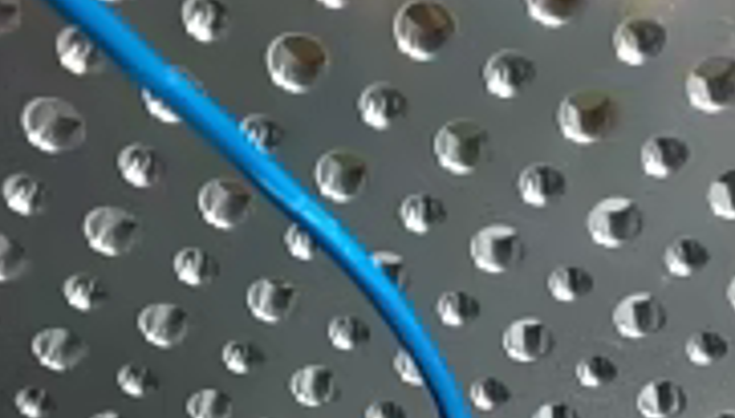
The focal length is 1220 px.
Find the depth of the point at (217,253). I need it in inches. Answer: The point at (217,253) sits 8.2 inches from the camera.
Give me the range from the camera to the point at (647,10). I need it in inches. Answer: The depth of the point at (647,10) is 7.0 inches.
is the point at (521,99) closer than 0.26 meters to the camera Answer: yep
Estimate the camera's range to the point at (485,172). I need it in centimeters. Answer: From the viewpoint of this photo, the point at (485,172) is 19.5 centimeters away.
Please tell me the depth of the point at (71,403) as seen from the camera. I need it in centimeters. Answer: The distance between the lens and the point at (71,403) is 22.9 centimeters.
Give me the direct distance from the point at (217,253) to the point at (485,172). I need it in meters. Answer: The vector from the point at (217,253) to the point at (485,172) has a length of 0.047 meters.
